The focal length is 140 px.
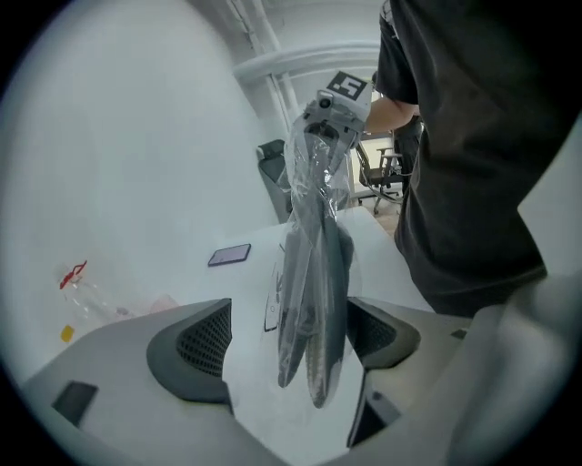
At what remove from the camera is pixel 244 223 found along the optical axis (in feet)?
2.613

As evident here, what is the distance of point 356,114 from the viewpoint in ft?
0.538

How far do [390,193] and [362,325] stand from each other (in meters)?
2.160

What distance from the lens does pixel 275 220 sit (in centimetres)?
148.3

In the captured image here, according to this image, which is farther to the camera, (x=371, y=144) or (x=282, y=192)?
(x=371, y=144)

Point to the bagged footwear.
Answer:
(315, 301)

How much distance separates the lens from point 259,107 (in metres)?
1.474

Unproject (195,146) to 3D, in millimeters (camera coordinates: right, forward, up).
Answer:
(-409, 454, 363)

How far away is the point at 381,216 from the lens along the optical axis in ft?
5.012

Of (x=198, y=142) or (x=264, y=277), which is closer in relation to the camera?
(x=264, y=277)

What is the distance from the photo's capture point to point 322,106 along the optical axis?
0.163 m

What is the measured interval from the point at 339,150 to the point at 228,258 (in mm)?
450

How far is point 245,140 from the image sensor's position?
1.044m

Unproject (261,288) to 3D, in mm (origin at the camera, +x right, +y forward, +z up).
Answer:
(-75, 322, -142)

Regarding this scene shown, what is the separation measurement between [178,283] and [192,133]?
591 millimetres

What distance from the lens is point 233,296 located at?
0.325 meters

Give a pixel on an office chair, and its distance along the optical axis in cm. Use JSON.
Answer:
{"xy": [382, 169], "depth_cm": 149.0}

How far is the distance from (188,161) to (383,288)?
0.715 meters

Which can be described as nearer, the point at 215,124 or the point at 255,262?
the point at 255,262
